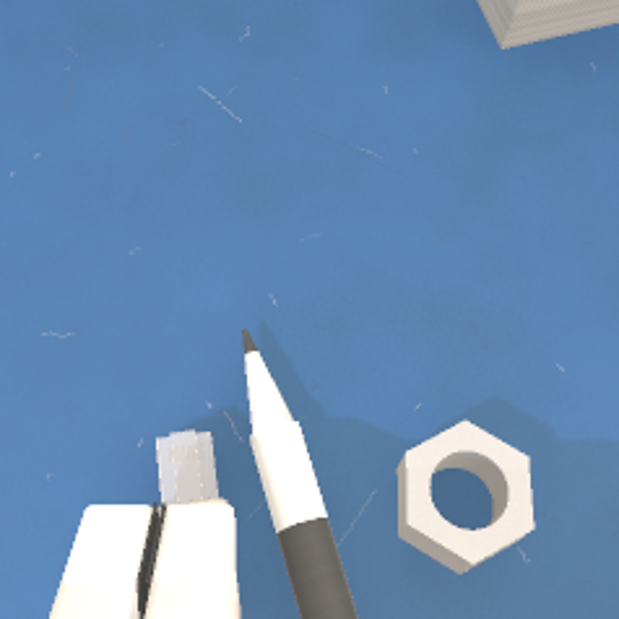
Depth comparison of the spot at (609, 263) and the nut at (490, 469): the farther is the spot at (609, 263).
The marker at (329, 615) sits 7.4in from the camera.
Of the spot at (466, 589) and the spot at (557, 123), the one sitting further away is the spot at (557, 123).
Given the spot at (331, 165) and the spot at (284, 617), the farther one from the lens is the spot at (331, 165).
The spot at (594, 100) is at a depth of 10.1in.
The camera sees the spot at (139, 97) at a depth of 9.8in.
